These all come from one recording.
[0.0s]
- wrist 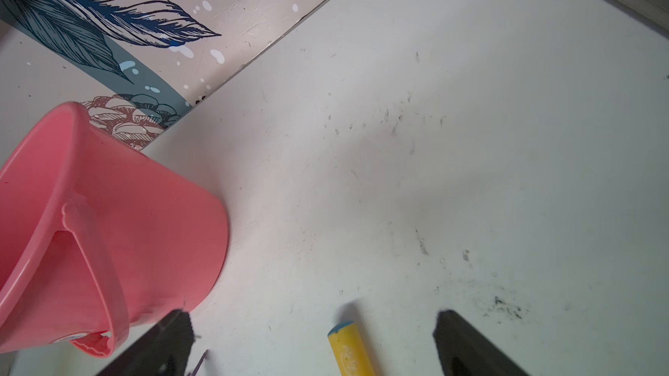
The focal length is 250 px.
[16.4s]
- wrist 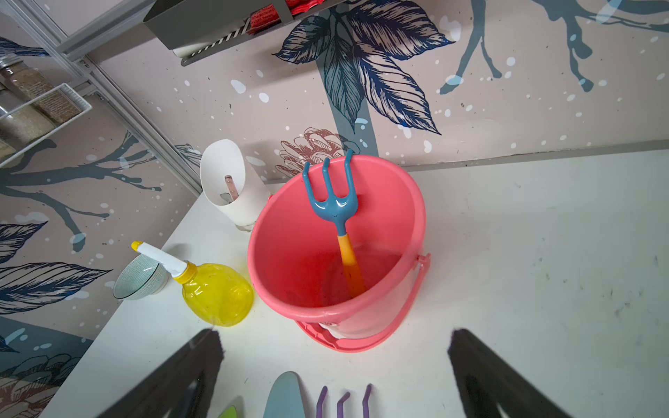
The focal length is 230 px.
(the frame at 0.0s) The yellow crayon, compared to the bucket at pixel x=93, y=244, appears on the right side in the image.
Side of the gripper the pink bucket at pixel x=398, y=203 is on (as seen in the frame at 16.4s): right
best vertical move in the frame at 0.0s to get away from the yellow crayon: up
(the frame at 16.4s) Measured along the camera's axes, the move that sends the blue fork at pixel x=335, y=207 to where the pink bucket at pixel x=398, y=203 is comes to 8.4 cm right, 0.4 cm up and 2.3 cm back.
